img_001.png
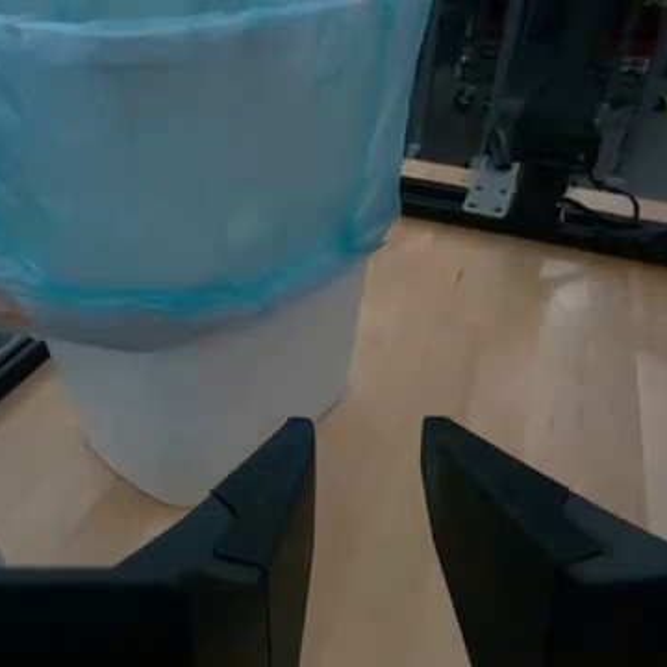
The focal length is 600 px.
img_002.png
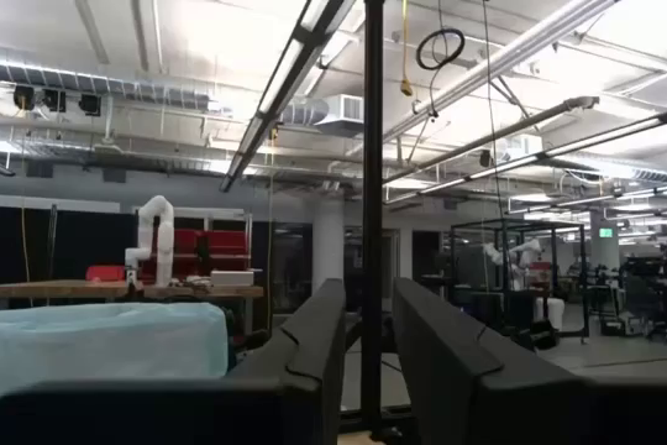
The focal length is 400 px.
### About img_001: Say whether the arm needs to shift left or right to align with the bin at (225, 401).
left

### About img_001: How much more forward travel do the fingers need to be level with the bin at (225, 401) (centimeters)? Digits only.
21.4

